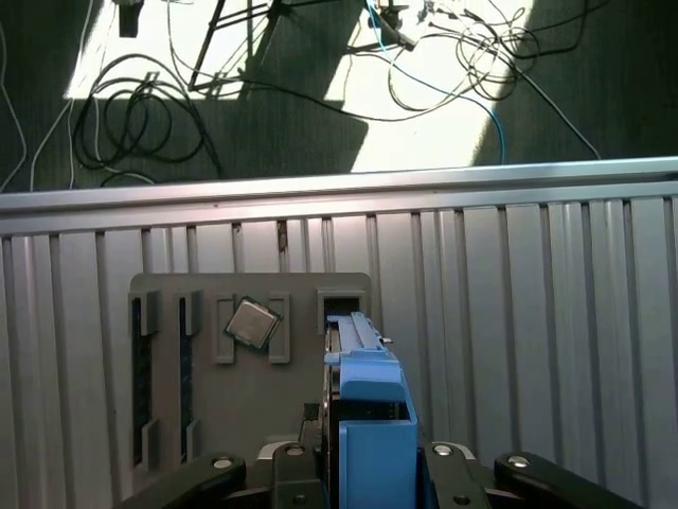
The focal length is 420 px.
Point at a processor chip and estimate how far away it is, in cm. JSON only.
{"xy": [252, 323], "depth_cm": 35.2}
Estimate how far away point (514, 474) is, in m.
0.106
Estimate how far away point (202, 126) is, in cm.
120.6
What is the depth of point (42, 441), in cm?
36.4
